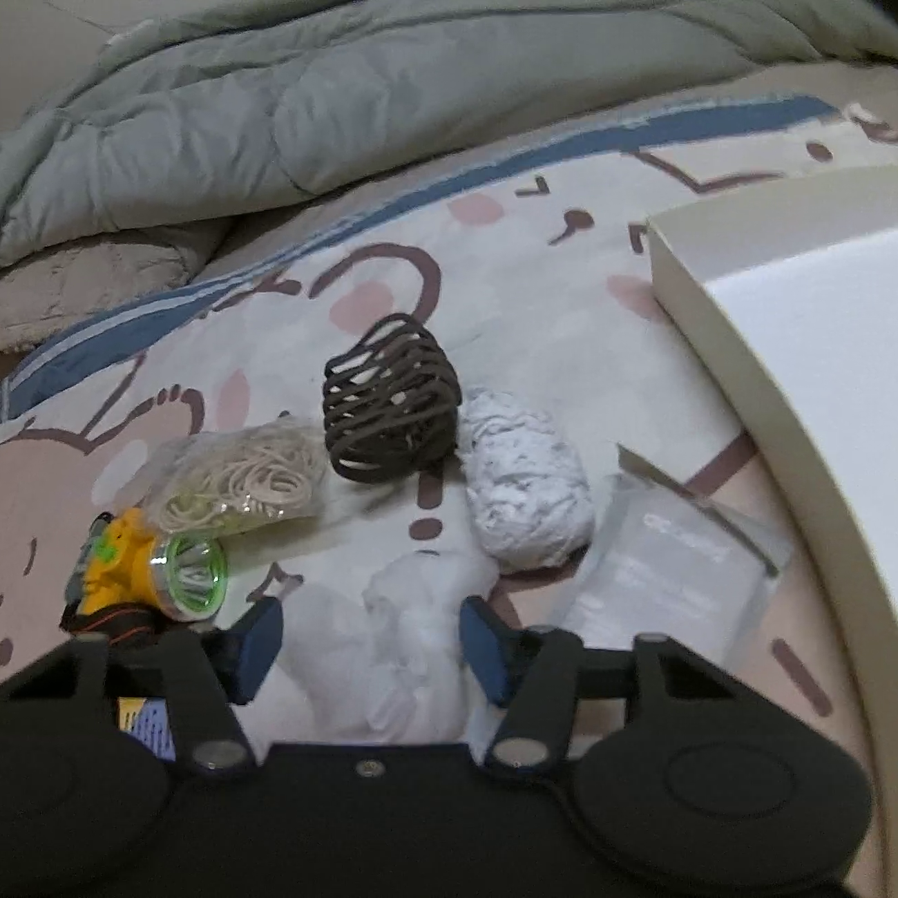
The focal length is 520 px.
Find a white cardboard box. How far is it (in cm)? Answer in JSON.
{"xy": [787, 282], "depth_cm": 19.2}
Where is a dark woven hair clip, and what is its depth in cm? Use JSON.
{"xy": [392, 391], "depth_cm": 21.5}
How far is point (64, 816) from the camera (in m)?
0.039
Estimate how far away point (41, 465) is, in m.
0.400
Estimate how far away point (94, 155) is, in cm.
40.1
